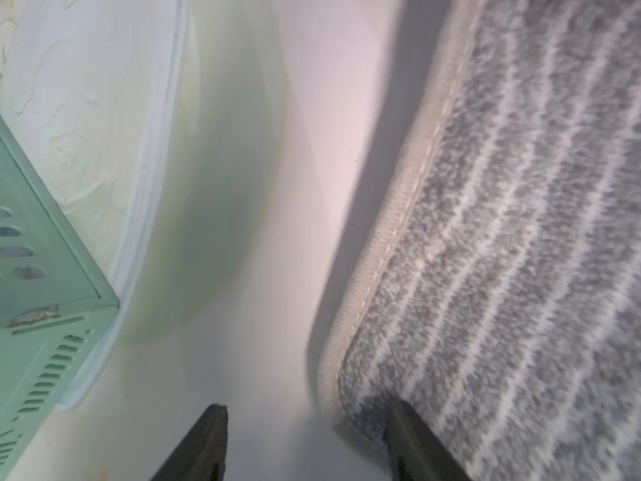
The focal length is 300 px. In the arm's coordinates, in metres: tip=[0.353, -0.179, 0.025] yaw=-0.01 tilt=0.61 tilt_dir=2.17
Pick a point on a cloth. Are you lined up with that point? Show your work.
Cloth: at (564, 226)
Spot straight below the gripper: (320, 386)
Error right in the picture: about 0.068 m
Error up in the picture: about 0.050 m
Picture right, in the arm's axes = (cos(yaw), sin(yaw)) = (cos(-0.01), sin(-0.01)) = (1.000, -0.010)
Picture up, in the arm's axes = (-sin(yaw), cos(yaw)) = (0.010, 1.000)
Move = error right * picture right + error up * picture up = 0.068 * (1.000, -0.010) + 0.050 * (0.010, 1.000) = (0.069, 0.049) m
New position = tip + move = (0.353, -0.179) + (0.069, 0.049) = (0.422, -0.130) m
Length of the move = sqrt(0.069^2 + 0.049^2) = 0.085 m
Lined up (within 0.02 m)? 0.085 >= 0.02, so no
